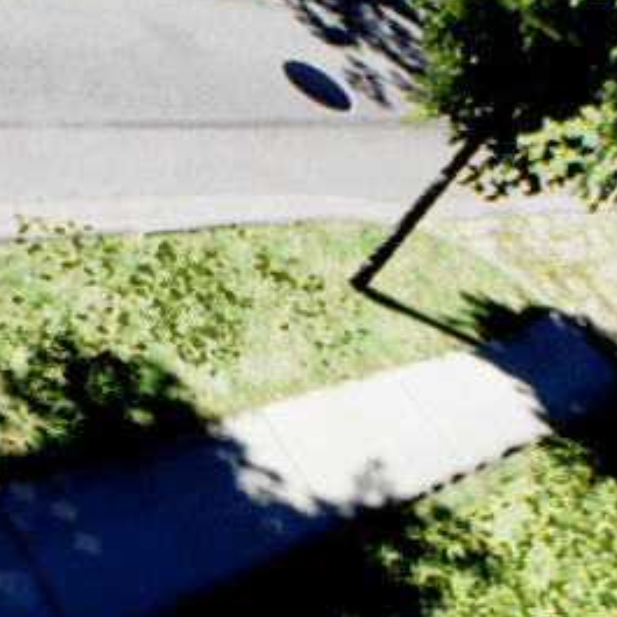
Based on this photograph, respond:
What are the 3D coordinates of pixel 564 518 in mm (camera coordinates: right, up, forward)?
(2249, -1917, 6794)

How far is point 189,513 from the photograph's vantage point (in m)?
4.72

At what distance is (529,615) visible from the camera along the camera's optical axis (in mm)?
5669

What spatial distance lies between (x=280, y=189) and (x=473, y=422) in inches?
130

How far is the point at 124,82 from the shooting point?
8.32m

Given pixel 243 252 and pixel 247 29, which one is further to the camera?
pixel 247 29

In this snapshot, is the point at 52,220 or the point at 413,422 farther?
the point at 413,422

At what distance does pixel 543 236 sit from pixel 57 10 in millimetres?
7178

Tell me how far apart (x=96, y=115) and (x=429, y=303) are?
3.95 meters

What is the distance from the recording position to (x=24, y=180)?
20.8 ft

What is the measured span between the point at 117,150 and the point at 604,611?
237 inches

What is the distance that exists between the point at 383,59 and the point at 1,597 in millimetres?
11326

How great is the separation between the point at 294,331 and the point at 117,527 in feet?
9.14

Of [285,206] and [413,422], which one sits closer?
[413,422]

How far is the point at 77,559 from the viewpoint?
13.3ft

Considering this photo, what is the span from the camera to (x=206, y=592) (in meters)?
4.37

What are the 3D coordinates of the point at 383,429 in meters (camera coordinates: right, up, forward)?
(0.60, -1.07, 6.42)

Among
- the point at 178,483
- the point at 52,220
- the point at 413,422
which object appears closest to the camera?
the point at 178,483

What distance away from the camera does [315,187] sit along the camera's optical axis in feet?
29.4

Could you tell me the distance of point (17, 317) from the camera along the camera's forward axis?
5.05 metres

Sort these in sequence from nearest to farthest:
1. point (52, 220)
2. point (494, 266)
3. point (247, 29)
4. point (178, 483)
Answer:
point (178, 483) < point (52, 220) < point (494, 266) < point (247, 29)

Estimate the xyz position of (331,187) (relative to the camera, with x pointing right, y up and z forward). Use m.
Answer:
(0.21, 1.34, 9.15)

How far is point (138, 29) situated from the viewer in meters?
9.34
